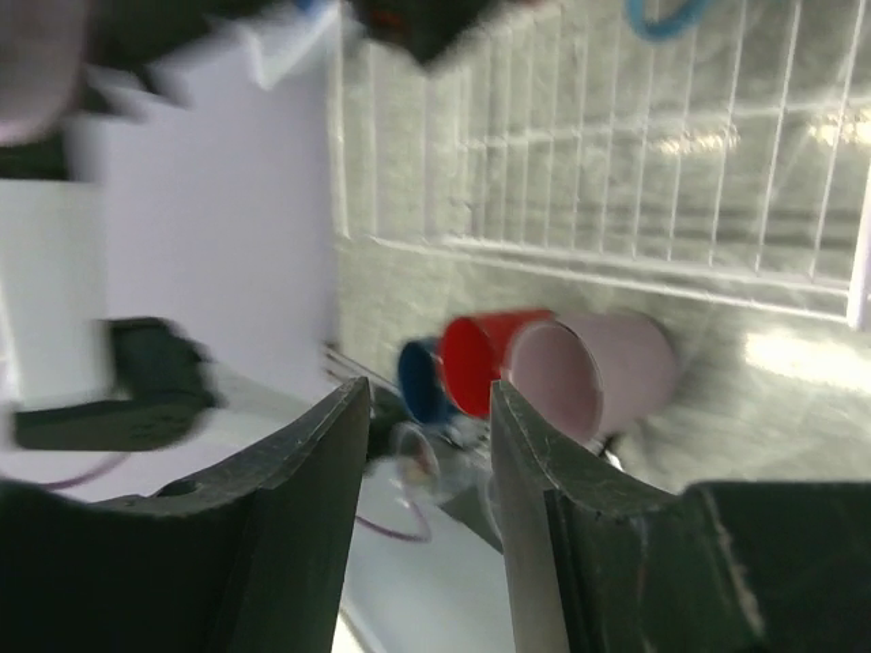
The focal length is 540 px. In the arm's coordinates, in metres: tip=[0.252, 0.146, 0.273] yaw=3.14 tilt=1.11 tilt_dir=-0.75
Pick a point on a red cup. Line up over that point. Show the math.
Red cup: pixel (472, 350)
Going straight down, the gripper lands at: (839, 297)
Gap right in the image ≈ -0.259 m
Gap up in the image ≈ -0.080 m
Image right, in the arm's axes = (cos(yaw), sin(yaw)) = (cos(3.14), sin(3.14)) = (-1.000, 0.002)
Image up, in the arm's axes = (-sin(yaw), cos(yaw)) = (-0.002, -1.000)
Move = gap right * image right + gap up * image up = -0.259 * (-1.000, 0.002) + (-0.080) * (-0.002, -1.000) = (0.259, 0.079) m
Goal = tip + move = (0.252, 0.146) + (0.259, 0.079) = (0.511, 0.225) m
Distance to move = sqrt(0.259^2 + 0.079^2) = 0.271 m
Already lined up (within 0.02 m)? 0.271 >= 0.02, so no
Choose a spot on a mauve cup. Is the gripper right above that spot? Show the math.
Mauve cup: pixel (581, 374)
Going straight down, the gripper lands at: (839, 297)
Gap right in the image ≈ -0.158 m
Gap up in the image ≈ -0.082 m
Image right, in the arm's axes = (cos(yaw), sin(yaw)) = (cos(3.14), sin(3.14)) = (-1.000, 0.002)
Image up, in the arm's axes = (-sin(yaw), cos(yaw)) = (-0.002, -1.000)
Move = gap right * image right + gap up * image up = -0.158 * (-1.000, 0.002) + (-0.082) * (-0.002, -1.000) = (0.158, 0.082) m
Goal = tip + move = (0.252, 0.146) + (0.158, 0.082) = (0.410, 0.228) m
Distance to move = sqrt(0.158^2 + 0.082^2) = 0.178 m
Lined up (within 0.02 m)? 0.178 >= 0.02, so no
